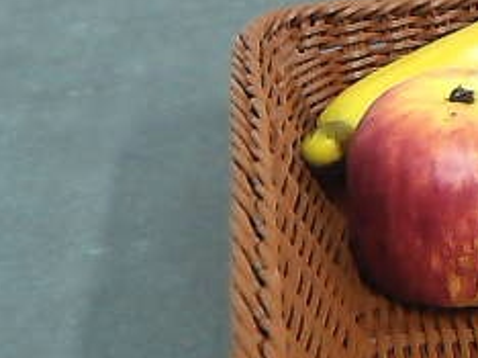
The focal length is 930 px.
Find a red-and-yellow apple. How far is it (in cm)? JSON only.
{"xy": [456, 160], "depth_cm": 26.7}
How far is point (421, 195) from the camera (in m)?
0.27
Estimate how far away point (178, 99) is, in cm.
48.2
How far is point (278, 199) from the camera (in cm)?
28.1
